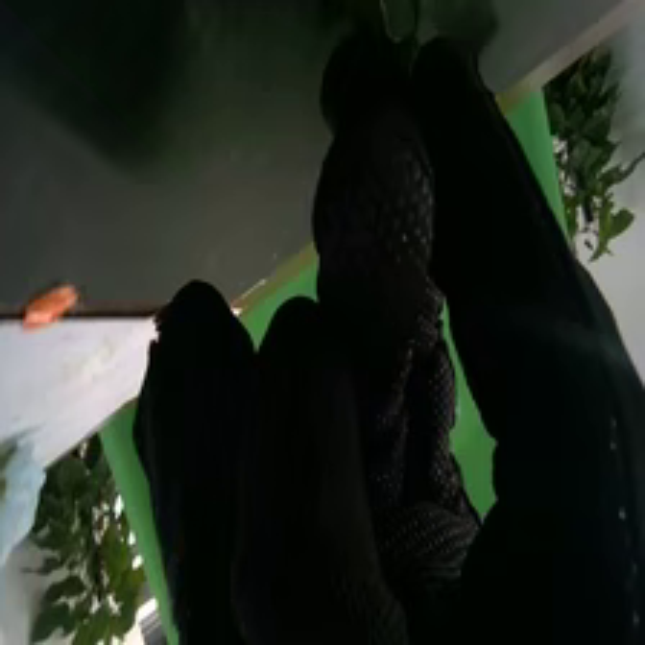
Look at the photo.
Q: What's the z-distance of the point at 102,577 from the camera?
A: approximately 2.60 m
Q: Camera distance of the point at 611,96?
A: approximately 2.36 m
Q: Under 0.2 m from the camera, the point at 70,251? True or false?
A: true
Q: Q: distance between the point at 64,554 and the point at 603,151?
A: approximately 4.32 m
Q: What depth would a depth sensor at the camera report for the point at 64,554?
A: approximately 2.41 m
